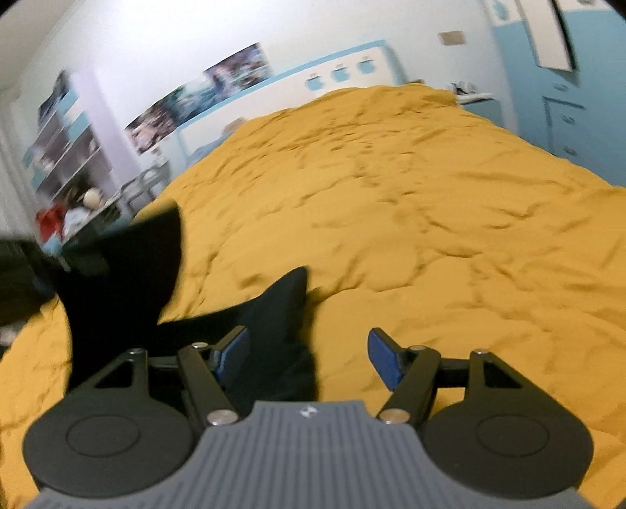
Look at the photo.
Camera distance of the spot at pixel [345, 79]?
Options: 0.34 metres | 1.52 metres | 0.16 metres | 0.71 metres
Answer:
1.52 metres
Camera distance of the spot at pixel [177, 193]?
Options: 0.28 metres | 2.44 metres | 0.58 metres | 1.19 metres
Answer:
1.19 metres
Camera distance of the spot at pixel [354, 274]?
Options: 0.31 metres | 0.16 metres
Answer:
0.31 metres
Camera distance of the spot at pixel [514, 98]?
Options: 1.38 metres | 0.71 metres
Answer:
1.38 metres
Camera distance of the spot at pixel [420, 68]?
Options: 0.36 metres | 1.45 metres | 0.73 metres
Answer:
1.45 metres
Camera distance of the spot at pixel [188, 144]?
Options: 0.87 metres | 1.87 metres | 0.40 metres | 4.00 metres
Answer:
1.87 metres
